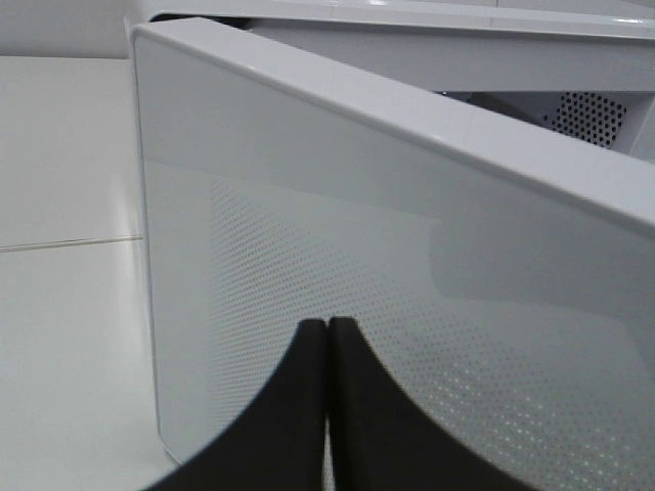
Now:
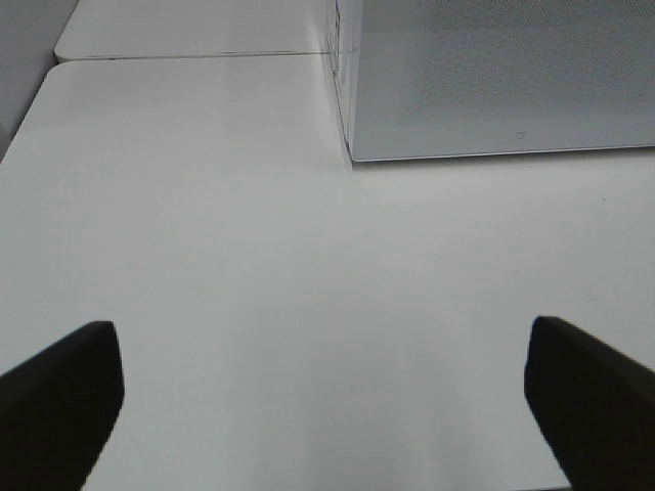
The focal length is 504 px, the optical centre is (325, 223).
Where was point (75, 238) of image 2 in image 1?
out of view
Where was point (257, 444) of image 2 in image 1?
out of view
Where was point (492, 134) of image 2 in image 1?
hidden
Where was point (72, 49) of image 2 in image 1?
out of view
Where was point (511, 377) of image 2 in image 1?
out of view
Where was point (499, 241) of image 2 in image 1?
out of view
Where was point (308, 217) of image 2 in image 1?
out of view
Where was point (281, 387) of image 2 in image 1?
out of view
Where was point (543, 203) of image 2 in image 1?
out of view
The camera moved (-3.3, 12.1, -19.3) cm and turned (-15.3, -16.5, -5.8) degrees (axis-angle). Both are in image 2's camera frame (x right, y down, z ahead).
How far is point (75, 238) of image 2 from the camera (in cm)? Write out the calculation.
Same point in image 1: out of view, so can't triangulate
Estimated depth ≈ 45.9 cm
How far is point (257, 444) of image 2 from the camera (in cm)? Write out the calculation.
Same point in image 1: out of view, so can't triangulate
Estimated depth ≈ 33.6 cm
